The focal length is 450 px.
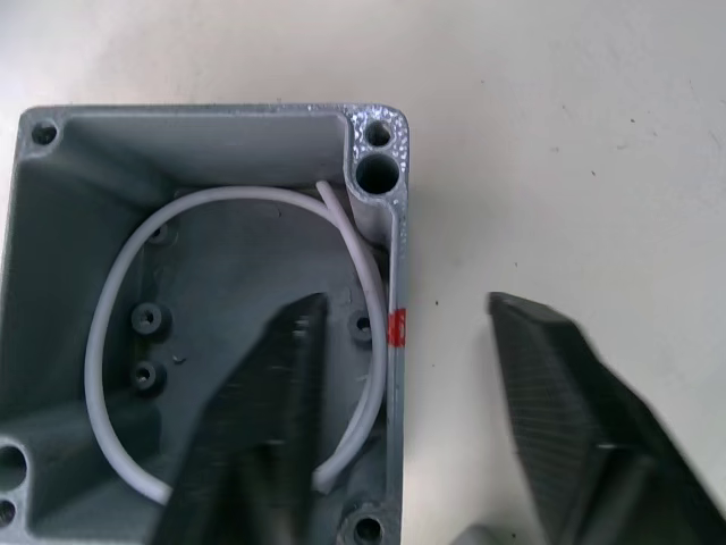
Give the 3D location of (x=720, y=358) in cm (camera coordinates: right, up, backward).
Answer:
(8.6, -2.1, -10.5)

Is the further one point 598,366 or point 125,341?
point 125,341

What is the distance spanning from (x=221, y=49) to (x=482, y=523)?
13.9 centimetres

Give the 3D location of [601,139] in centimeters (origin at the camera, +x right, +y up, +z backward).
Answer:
(6.2, 3.4, -11.4)

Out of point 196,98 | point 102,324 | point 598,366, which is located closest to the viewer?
point 598,366

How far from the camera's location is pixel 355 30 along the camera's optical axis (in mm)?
121

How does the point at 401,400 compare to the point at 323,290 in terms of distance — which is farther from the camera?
the point at 323,290

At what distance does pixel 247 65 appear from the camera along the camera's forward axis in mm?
122

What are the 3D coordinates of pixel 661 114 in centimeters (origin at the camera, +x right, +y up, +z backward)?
(7.8, 4.1, -11.4)

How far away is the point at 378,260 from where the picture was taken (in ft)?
0.33

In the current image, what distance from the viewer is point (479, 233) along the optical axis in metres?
0.11

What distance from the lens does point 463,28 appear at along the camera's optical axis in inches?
4.68

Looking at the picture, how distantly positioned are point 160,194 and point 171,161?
0.01m

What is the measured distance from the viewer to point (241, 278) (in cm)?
10.7

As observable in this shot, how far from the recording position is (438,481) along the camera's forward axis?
0.338 ft

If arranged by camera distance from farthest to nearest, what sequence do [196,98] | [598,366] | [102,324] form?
[196,98] > [102,324] > [598,366]

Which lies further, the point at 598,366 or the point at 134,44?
the point at 134,44

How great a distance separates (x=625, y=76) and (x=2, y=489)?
163 mm

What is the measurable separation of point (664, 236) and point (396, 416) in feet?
0.28

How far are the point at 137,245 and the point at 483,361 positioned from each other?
86mm

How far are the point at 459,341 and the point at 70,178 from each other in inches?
3.55

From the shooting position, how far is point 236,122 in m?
0.08

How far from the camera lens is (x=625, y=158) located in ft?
0.37
